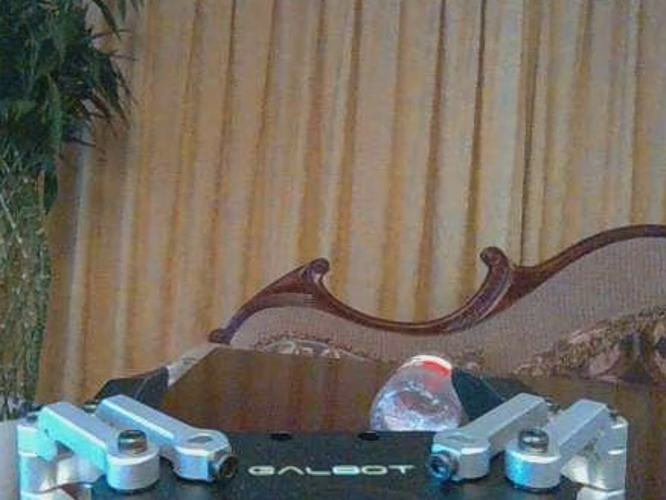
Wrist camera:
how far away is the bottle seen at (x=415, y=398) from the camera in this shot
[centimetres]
~44.5 centimetres
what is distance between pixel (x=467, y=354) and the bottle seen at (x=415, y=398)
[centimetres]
~145.6 centimetres
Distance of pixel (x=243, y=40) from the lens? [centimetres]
~251.9 centimetres
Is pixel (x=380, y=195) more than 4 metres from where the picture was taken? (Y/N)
N
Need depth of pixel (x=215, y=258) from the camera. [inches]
~100.3 inches
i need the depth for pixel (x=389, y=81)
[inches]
~98.8 inches
